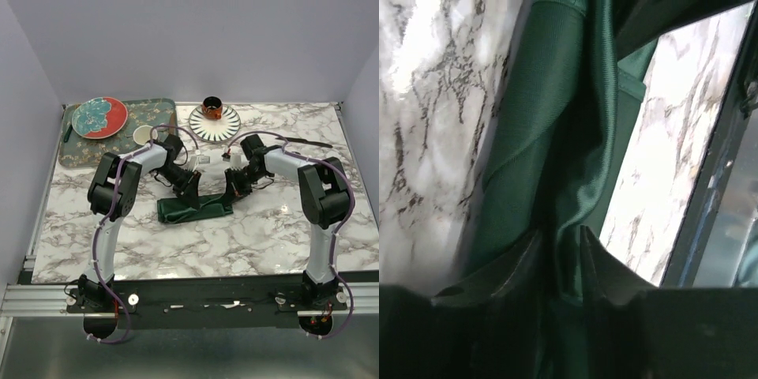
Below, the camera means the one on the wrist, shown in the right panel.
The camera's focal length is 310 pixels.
From this vantage point, how far off is the napkin @ column 546, row 118? A rough figure will do.
12 cm
